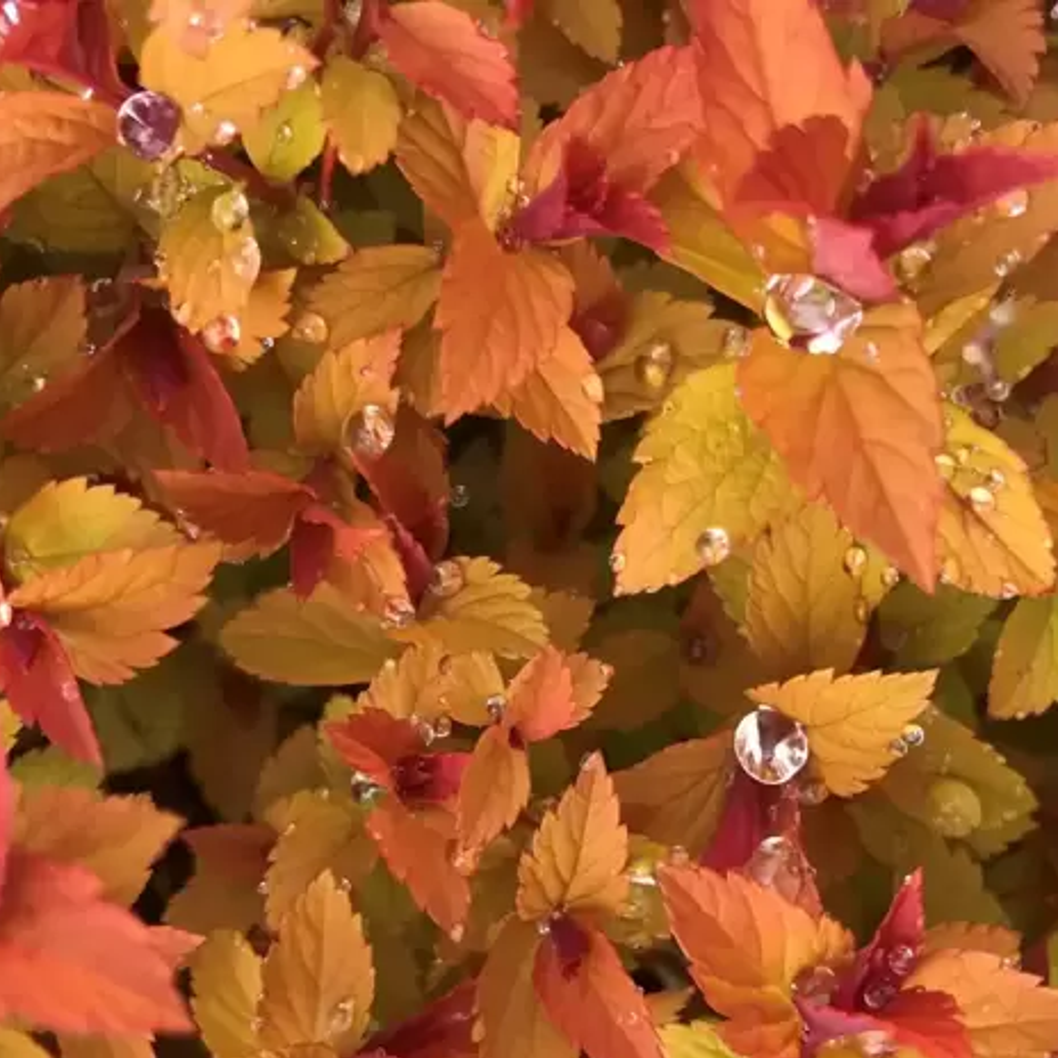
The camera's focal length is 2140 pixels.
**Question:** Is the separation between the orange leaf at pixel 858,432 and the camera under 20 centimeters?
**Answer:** Yep

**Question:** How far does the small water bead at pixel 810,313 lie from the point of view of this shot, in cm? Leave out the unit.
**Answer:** 12.7

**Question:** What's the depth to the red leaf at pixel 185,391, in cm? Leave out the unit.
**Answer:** 14.8

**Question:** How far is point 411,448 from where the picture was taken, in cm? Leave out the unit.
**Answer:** 15.0

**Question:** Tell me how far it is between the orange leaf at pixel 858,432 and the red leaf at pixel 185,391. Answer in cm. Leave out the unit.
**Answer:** 5.1

